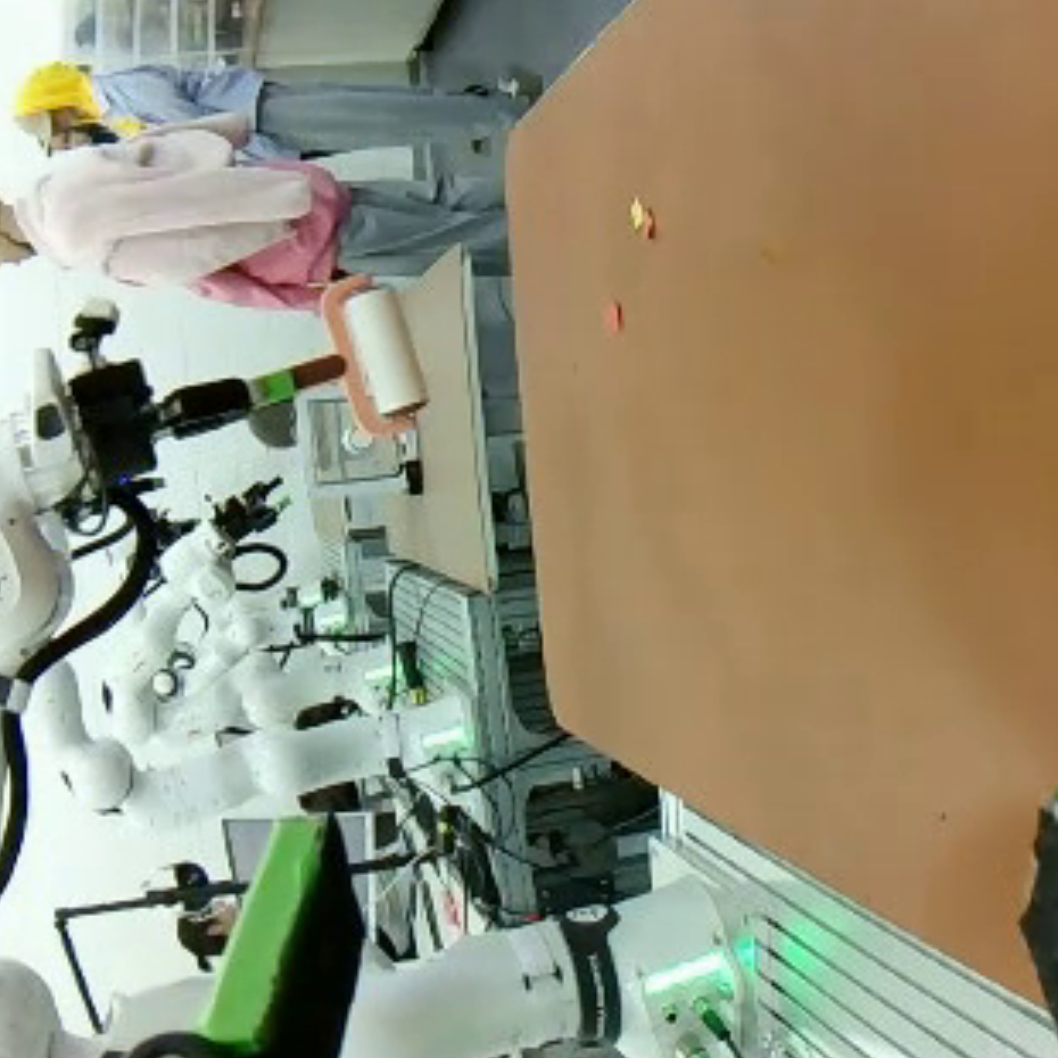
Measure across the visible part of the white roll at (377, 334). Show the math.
Actual span: about 10.8 cm
Opposite edges: (363, 291), (404, 414)
Span in the image = sqrt((404 - 363)^2 + (414 - 291)^2) = 130 px
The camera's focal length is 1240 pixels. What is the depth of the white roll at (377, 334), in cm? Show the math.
Distance = focal length * actual span / span in the image = 1240 * 10.8 / 130 = 103.0 cm
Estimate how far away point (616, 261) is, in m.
0.937
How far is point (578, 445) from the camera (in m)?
1.067
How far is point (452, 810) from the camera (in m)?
2.459
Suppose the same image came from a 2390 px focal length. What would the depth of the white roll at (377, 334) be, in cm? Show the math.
Distance = focal length * actual span / span in the image = 2390 * 10.8 / 130 = 198.6 cm
